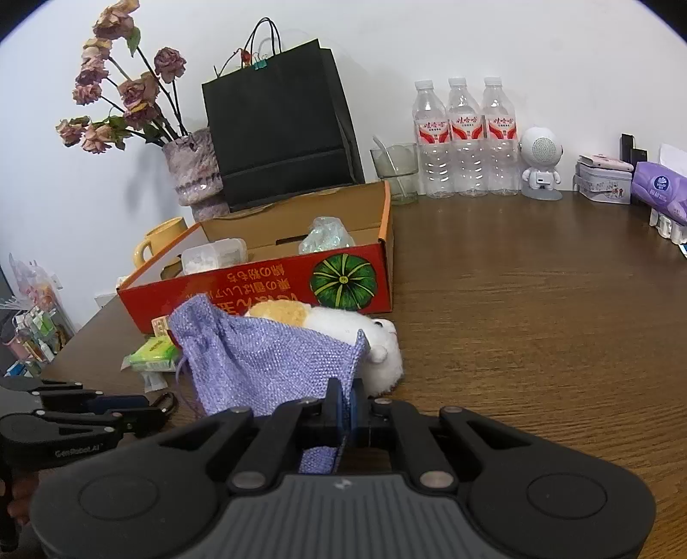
Input: camera to pixel [293, 348] longer than camera to pixel [296, 193]?
Output: no
Input: camera to pixel [332, 143] longer than camera to pixel [378, 267]?
Output: yes
Input: camera to pixel [604, 250] longer than camera to pixel [423, 201]?
Output: no
Input: How far does pixel [204, 427] lie from the point of view of this shot? Answer in a sentence.
Output: I'd say 7.6 cm.
